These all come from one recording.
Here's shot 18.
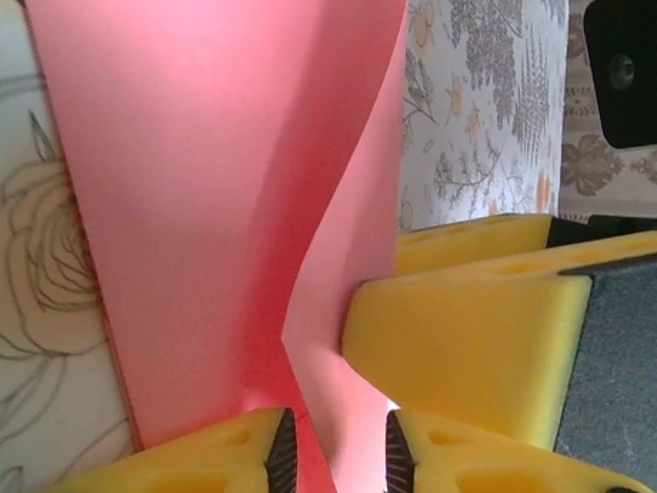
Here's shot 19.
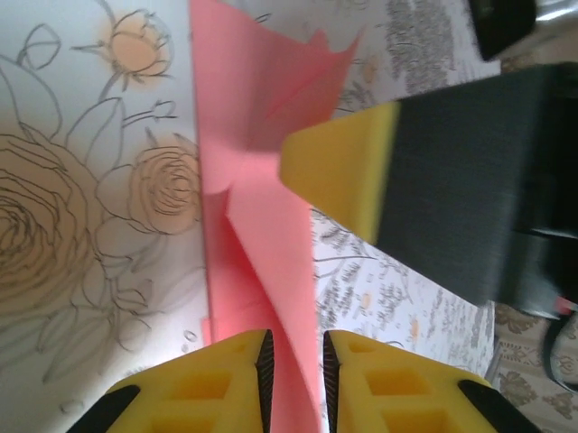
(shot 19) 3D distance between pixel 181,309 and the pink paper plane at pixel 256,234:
4 centimetres.
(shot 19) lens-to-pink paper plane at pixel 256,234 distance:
13 centimetres.
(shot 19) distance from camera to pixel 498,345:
61 centimetres.
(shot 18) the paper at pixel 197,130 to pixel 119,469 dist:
5 centimetres.
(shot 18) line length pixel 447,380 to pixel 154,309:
5 centimetres.
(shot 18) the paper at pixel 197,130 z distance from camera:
9 centimetres.
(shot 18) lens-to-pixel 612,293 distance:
8 centimetres.
